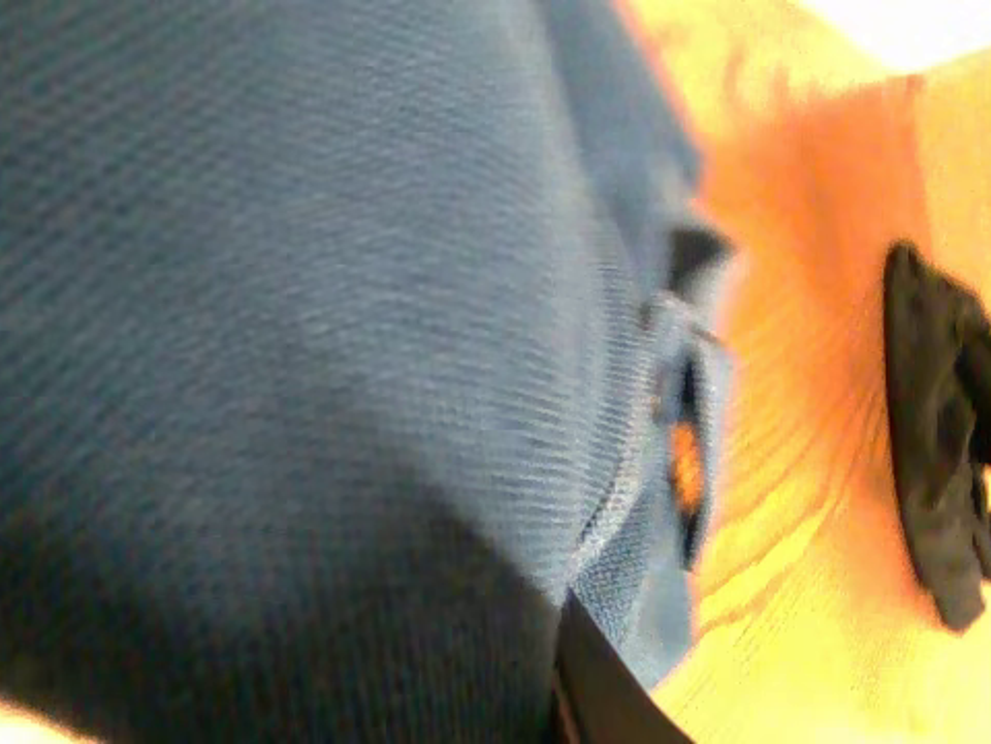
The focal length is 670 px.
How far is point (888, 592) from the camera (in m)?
0.49
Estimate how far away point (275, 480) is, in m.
0.09
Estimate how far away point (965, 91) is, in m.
0.72
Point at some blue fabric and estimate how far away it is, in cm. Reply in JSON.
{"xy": [215, 259], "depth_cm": 9.0}
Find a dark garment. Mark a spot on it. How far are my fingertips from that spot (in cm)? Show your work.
Where the fingertips would meet: pixel (418, 610), depth: about 9.5 cm
Dark garment: pixel (958, 370), depth: about 56.0 cm
Ahead = object depth - fingertip depth = 56.0 - 9.5 = 46.5 cm
Right of the fingertips: about 45.2 cm
Down from the fingertips: about -3.6 cm
Total distance = sqrt(ahead^2 + right^2 + down^2) = sqrt(46.5^2 + 45.2^2 + (-3.6)^2) = 64.9 cm
